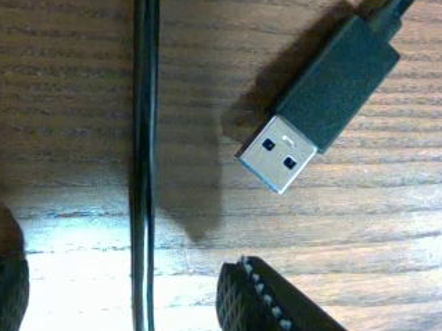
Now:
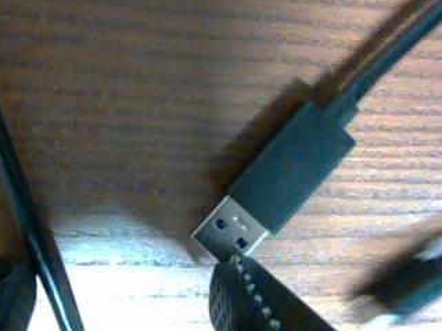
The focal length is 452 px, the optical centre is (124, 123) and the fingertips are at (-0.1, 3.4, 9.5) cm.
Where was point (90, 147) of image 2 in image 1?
[69, 92]
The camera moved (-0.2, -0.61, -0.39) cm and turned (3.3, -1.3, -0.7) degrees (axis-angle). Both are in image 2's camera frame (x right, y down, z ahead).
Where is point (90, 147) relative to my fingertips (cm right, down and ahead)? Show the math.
Match in image 1: (69, 92)
Lens distortion: small
Without the rotation = (69, 92) rotated by (-3.3, 1.3, 0.7) degrees = (80, 118)
Shift in y = 118 - 147 = -29 px
Pixels from centre = 118 - 123 = -5 px
Depth = (focal length × move down - pixels from centre × move ahead) / shift = (452 × (-0.61) - (-5) × (-0.39)) / (-29) = (-275.72 - 1.95) / (-29) = -277.67 / (-29) = 9.6 cm
Right of the camera = (x - centre x) × depth / focal length = (90 - 124) × 9.6 / 452 = -0.7 cm
Down from the camera = (y - centre y) × depth / focal length = (147 - 123) × 9.6 / 452 = 0.5 cm
From the fingertips = (right, down, depth) - fingertips = (-0.7, 0.5, 9.6) - (-0.1, 3.4, 9.5) = (-0.6, -2.9, 0.1) cm
Between the fingers? no
